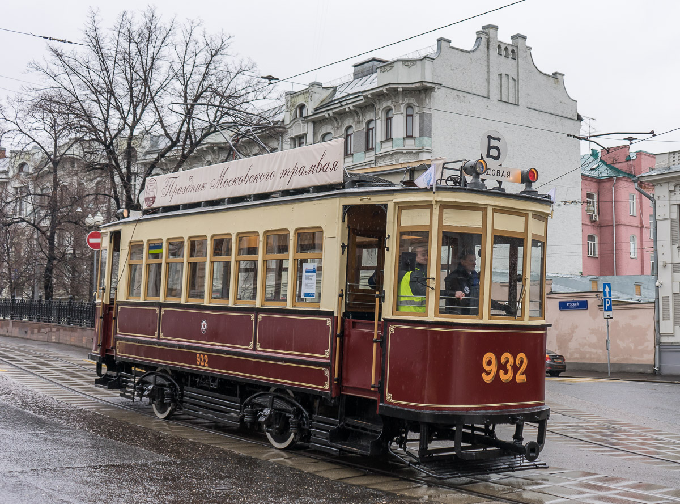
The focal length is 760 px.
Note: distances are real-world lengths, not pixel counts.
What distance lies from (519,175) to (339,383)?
3062 mm

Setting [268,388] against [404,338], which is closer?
[404,338]

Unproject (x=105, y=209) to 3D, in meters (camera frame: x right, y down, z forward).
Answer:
(-9.76, -1.77, 31.75)

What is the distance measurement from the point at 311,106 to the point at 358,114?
3.89m

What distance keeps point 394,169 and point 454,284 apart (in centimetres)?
253

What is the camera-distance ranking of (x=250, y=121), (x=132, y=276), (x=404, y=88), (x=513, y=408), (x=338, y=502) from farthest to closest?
1. (x=404, y=88)
2. (x=250, y=121)
3. (x=132, y=276)
4. (x=513, y=408)
5. (x=338, y=502)

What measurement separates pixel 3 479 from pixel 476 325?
4691 mm

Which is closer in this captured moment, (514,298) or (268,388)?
(514,298)

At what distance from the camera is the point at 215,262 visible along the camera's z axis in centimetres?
1050

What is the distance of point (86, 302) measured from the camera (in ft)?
89.0

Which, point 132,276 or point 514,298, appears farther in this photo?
point 132,276

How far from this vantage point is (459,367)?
296 inches

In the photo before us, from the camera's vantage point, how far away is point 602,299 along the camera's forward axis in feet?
89.1

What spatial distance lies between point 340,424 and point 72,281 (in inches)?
1163

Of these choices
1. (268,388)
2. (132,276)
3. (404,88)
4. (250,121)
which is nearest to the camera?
(268,388)

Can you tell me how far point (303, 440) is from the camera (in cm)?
916

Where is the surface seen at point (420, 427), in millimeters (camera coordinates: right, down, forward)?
(809, 1766, 7691)

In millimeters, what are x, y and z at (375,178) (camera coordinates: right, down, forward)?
(437, -910, 9414)

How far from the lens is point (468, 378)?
7.56 m

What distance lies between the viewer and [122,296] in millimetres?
12672

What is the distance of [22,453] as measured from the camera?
26.9ft

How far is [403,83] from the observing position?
32.6m

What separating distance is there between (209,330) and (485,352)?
423 cm
